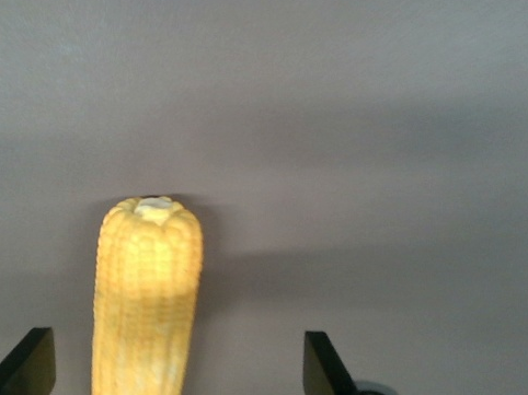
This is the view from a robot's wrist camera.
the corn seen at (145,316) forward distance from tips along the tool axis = 2.9 centimetres
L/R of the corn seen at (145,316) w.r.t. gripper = Left
